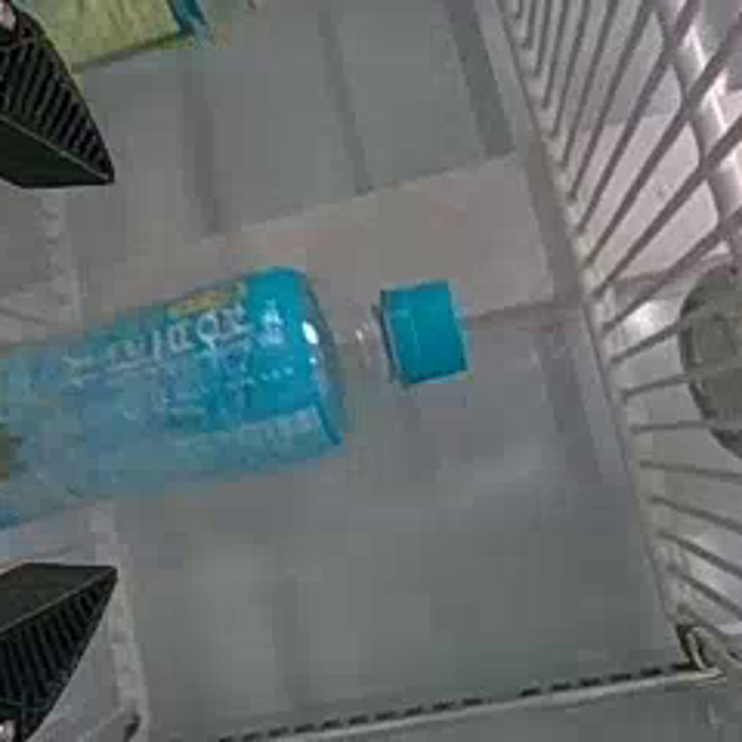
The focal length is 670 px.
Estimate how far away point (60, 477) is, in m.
0.208
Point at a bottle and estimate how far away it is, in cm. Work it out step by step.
Location: (196, 394)
Endpoints: (124, 313), (173, 486)
Size in the image = sqrt((173 - 124)**2 + (486 - 313)**2) = 180 px
Actual size ~ 5.6 cm
Distance = focal length * actual size / size in the image = 670 * 5.6 / 180 = 20.8 cm
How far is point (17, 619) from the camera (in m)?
0.130
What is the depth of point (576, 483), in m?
0.360
